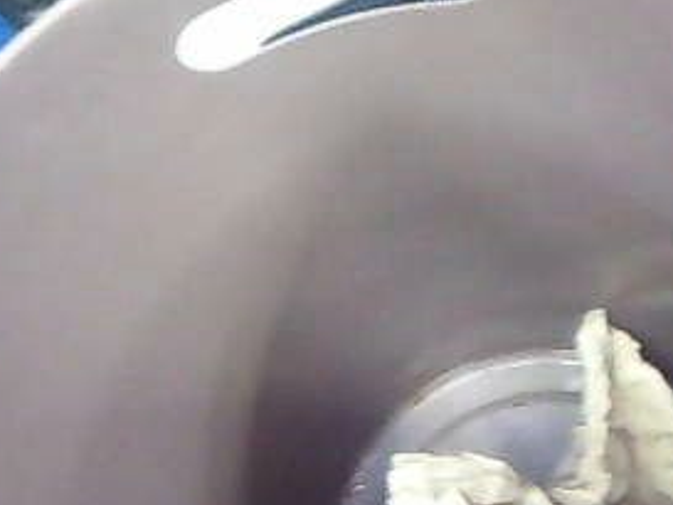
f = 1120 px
the spot at pixel <398, 410> camera distance = 39.5 cm
the spot at pixel <437, 405> depth estimate = 39.5 cm
depth to the spot at pixel <477, 328> = 37.4 cm
straight-line distance the spot at pixel <437, 405> to the spot at pixel <533, 488> = 6.1 cm
the spot at pixel <533, 488> range from camera = 34.2 cm
